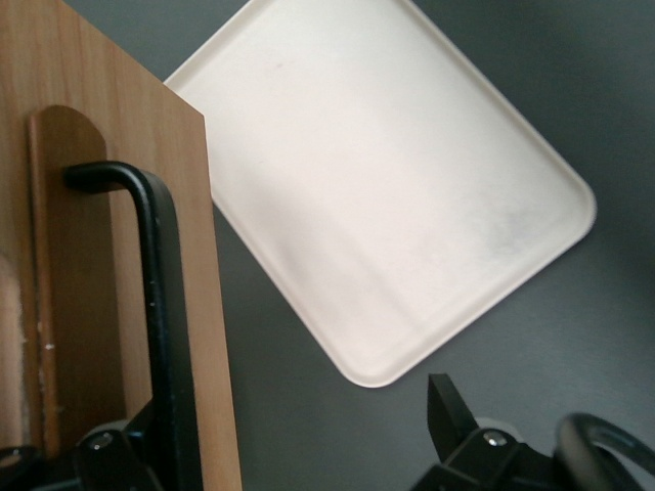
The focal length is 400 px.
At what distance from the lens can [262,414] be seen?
1.283 feet

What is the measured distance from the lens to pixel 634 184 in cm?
33.5

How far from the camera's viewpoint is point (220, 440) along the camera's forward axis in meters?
0.196

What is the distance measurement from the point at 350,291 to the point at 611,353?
9.08 inches

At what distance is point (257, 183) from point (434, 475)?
1.159 ft

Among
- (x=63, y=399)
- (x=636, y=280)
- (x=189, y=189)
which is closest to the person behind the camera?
(x=63, y=399)

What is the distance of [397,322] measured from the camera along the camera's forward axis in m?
0.368

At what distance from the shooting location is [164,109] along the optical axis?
0.209m

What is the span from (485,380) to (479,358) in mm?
20

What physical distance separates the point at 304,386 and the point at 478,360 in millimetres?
165

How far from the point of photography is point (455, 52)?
0.368 m

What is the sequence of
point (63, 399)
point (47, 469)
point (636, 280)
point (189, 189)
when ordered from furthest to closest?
point (636, 280) → point (189, 189) → point (63, 399) → point (47, 469)

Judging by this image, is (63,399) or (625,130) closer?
(63,399)

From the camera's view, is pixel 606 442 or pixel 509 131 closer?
pixel 606 442

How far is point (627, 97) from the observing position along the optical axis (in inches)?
13.36

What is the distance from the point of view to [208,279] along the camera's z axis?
219mm

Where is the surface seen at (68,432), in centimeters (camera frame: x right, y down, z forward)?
(-8.0, 5.7, 11.8)

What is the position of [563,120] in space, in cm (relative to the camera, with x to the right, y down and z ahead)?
(20.6, -11.2, 34.8)

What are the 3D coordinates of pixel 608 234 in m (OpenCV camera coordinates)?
(0.239, -0.010, 0.338)

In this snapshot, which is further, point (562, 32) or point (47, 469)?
point (562, 32)

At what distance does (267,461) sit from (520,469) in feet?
1.169

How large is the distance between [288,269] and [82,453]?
0.977 ft

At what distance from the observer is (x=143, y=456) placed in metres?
0.105
